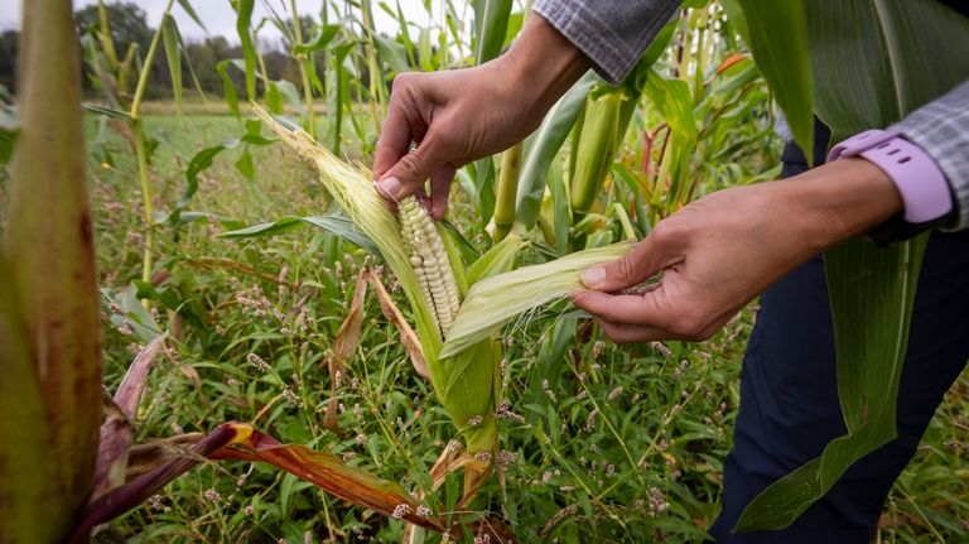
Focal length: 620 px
[request] So how far away from us is the wristwatch at (906, 179) in this picture, in cm? Reply in plain English.
[reply] 32.4 centimetres from the camera.
[request] Please compute the straight-line distance between the corn cob at (429, 263) and the corn husk at (384, 231). Give it in cm. Reply in plain English.
[reply] 4.0 centimetres
[request] Which of the two, the green leaf at (858, 371) or the corn husk at (384, 231), is further from the camera? Reply in plain English.
[reply] That's the corn husk.
[request] Pick the nearer of the surface at (584, 46) and the surface at (731, 253). Reply in plain English.
[reply] It's the surface at (731, 253).
[request] Compute the depth of the corn cob at (429, 263) in camera coordinates. Give it in cm. Reply in plain English.
[reply] The depth is 43.1 centimetres.
